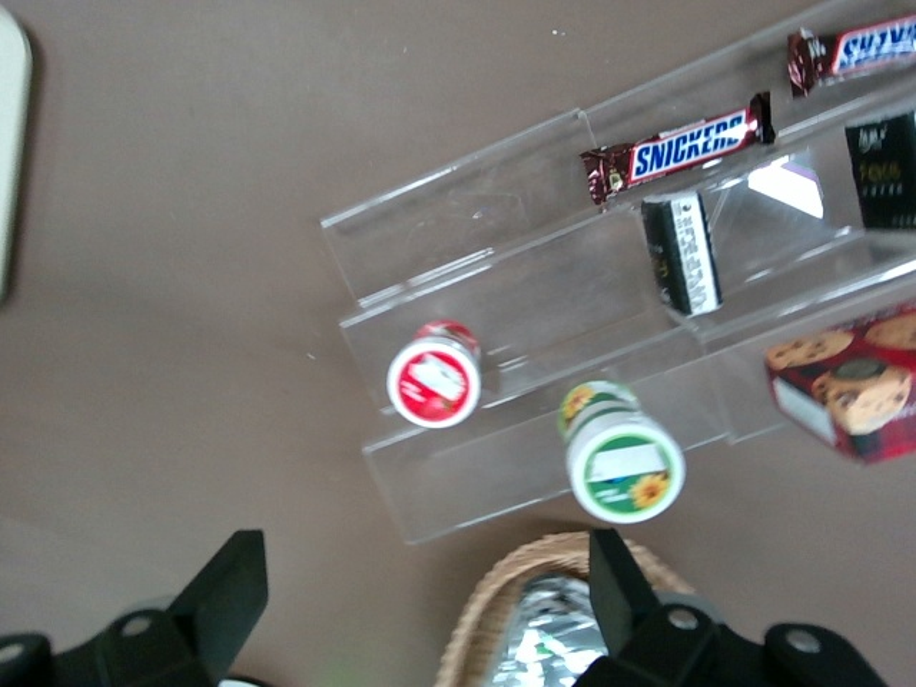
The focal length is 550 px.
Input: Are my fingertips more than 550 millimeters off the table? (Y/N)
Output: N
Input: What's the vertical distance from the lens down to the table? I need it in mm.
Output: 489 millimeters
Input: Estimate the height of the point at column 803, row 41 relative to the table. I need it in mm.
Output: 43 millimeters
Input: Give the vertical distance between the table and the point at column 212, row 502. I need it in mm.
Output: 0 millimeters
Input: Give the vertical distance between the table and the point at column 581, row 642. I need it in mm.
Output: 69 millimeters
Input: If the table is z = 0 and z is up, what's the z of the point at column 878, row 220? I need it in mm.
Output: 106 millimeters
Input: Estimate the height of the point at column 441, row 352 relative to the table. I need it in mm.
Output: 171 millimeters
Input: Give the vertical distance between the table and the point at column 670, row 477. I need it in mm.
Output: 232 millimeters
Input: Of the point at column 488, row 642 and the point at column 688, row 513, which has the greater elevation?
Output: The point at column 488, row 642
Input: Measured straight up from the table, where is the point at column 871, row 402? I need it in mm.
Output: 231 millimeters
